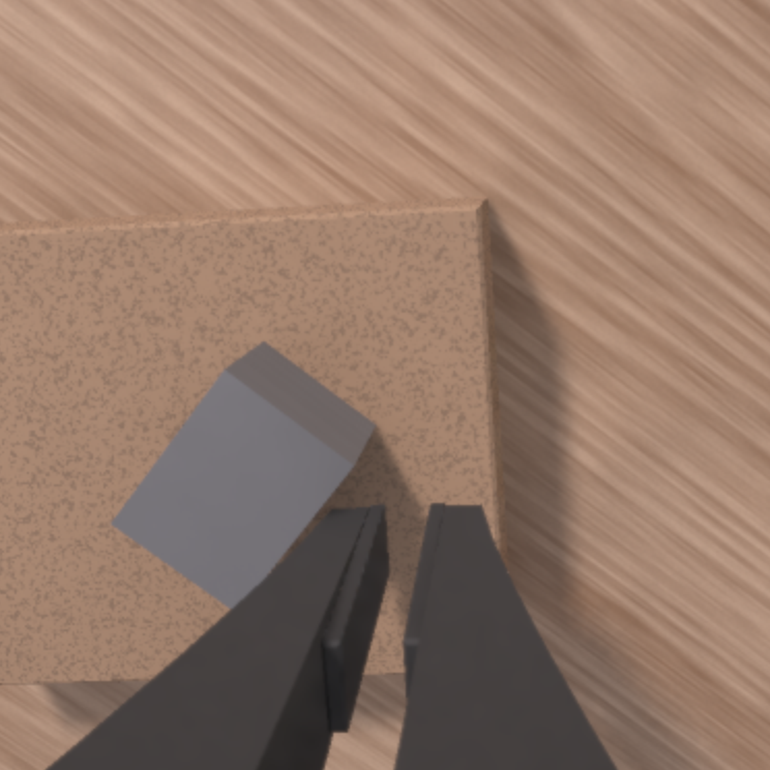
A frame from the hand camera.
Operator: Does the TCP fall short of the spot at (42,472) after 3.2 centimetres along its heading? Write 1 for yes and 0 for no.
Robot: 0
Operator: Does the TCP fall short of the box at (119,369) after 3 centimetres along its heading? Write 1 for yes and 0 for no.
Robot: 0
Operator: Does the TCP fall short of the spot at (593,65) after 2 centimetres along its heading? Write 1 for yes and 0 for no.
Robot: 1
